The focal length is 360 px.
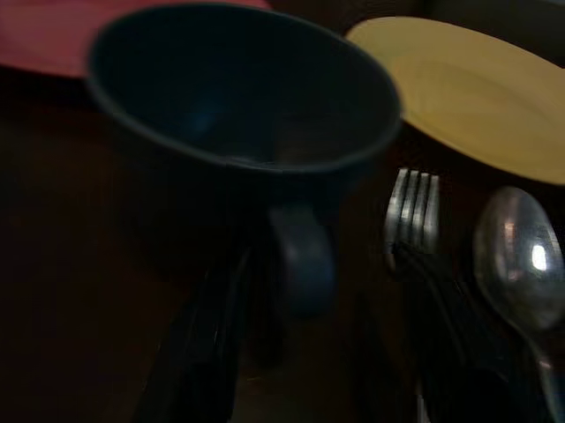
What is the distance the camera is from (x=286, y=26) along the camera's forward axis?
0.146 metres

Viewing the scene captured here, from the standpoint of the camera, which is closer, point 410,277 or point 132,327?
point 410,277

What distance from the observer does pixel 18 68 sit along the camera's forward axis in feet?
0.571

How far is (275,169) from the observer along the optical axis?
84mm

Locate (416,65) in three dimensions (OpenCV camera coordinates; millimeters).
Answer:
(103, -111, 273)

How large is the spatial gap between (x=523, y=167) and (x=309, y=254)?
0.171m

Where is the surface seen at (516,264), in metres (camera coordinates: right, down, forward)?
(0.092, 0.021, 0.140)

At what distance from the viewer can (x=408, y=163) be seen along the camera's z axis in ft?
0.659

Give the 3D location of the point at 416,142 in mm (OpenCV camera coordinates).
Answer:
(81, -41, 217)

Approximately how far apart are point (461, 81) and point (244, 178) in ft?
0.827

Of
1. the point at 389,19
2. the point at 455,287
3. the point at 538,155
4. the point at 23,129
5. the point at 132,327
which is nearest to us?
the point at 455,287

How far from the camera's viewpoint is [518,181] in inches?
7.84

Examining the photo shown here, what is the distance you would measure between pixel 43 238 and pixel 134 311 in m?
0.048

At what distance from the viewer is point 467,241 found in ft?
0.556

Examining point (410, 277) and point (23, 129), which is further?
point (23, 129)

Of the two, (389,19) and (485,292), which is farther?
(389,19)

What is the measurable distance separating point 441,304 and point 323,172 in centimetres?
4.0

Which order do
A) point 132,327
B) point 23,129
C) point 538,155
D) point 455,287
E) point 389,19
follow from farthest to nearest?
1. point 389,19
2. point 538,155
3. point 23,129
4. point 132,327
5. point 455,287

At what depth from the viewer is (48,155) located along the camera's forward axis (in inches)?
6.41

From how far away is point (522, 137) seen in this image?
0.229m

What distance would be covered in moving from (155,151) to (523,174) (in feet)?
0.626

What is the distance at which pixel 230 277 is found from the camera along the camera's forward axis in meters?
0.082
